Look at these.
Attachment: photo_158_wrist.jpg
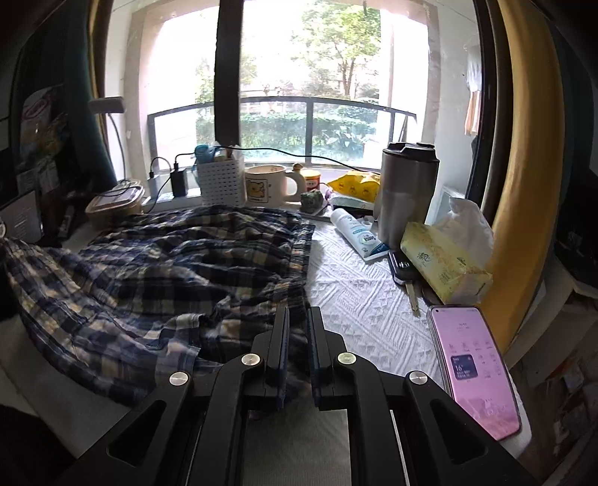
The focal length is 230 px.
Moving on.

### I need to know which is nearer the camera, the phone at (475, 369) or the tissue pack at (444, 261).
phone

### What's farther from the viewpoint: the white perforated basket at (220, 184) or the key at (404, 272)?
white perforated basket

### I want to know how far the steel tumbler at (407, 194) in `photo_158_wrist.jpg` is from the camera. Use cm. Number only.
28.1

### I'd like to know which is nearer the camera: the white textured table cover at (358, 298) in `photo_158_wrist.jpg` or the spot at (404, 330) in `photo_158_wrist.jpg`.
spot at (404, 330) in `photo_158_wrist.jpg`

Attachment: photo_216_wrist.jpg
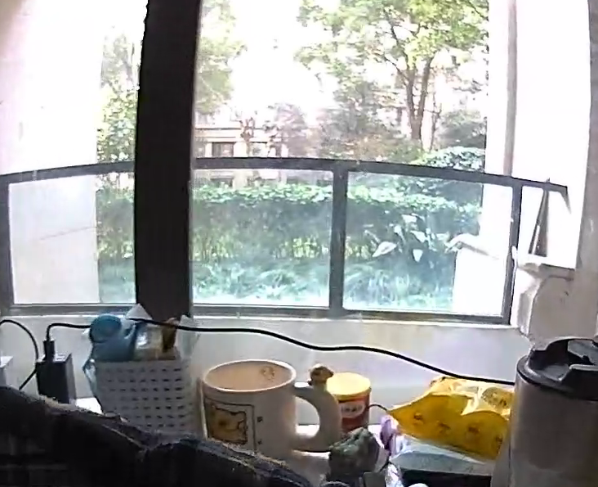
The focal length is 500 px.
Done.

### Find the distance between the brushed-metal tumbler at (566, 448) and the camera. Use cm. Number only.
24.9

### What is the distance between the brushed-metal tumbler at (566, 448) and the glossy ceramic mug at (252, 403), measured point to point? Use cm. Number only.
28.6

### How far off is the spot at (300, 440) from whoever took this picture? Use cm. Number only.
46.8

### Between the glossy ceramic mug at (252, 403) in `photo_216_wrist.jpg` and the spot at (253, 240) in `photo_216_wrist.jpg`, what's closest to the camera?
glossy ceramic mug at (252, 403) in `photo_216_wrist.jpg`

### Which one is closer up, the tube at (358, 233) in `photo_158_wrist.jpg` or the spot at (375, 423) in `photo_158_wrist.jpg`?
spot at (375, 423) in `photo_158_wrist.jpg`

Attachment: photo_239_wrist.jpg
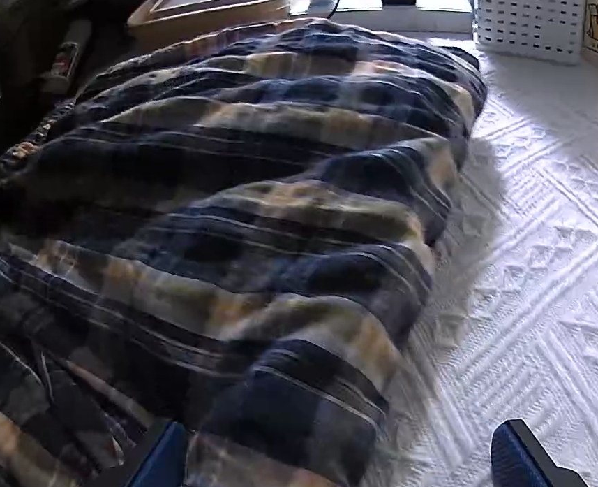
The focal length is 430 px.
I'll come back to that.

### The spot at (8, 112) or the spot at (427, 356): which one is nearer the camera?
spot at (427, 356)

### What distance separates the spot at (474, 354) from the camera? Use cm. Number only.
12.8

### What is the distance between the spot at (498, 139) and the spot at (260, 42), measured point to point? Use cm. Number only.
13.7

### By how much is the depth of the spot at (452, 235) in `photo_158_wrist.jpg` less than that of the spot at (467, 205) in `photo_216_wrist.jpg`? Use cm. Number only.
184.0

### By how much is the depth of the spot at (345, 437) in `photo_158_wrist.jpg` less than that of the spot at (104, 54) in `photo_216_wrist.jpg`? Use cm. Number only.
182.3

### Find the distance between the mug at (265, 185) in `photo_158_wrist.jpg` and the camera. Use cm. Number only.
46.5

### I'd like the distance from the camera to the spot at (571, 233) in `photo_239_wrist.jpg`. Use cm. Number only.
15.9

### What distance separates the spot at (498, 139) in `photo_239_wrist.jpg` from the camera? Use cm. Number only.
21.9

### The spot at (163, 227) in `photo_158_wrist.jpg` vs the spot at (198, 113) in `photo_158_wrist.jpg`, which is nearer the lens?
spot at (163, 227) in `photo_158_wrist.jpg`

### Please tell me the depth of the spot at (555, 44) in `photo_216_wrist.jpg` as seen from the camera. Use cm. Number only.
186.3

